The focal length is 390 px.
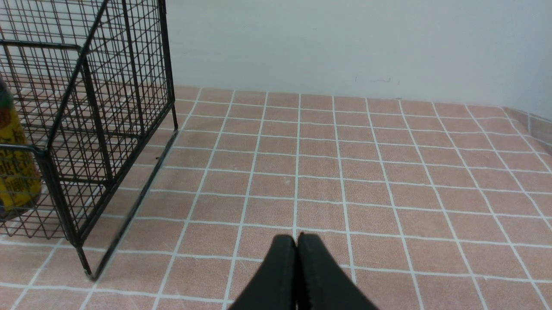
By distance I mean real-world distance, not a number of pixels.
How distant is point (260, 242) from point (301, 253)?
24.5cm

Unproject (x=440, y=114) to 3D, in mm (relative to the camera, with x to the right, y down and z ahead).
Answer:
(220, -67, 553)

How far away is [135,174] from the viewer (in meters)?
0.406

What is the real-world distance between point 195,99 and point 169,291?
1.060 feet

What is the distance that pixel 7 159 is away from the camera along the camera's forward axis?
0.268m

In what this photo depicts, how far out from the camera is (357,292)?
0.082 m

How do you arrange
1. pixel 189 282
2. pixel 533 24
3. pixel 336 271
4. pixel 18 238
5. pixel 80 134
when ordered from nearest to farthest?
pixel 336 271
pixel 189 282
pixel 18 238
pixel 80 134
pixel 533 24

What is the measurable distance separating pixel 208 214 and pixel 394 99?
0.352 m

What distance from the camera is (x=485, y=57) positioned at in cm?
54.2

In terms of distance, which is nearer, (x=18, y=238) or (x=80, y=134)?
(x=18, y=238)

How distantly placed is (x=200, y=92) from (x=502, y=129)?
41.9 cm

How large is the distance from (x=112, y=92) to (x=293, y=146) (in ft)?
0.919

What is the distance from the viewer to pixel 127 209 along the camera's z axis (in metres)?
0.364

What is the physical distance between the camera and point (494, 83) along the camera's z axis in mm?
563

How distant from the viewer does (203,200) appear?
0.380m

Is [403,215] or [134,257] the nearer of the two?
[134,257]

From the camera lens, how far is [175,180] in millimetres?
402

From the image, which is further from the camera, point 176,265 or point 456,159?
point 456,159

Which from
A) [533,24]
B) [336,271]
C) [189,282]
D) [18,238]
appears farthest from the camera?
[533,24]

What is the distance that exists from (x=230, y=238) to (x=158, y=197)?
90 mm

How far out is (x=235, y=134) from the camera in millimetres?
483

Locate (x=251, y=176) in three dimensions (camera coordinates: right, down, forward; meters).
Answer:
(-0.035, 0.016, 0.414)

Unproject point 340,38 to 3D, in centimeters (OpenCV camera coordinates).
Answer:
(7.7, -16.9, 53.4)
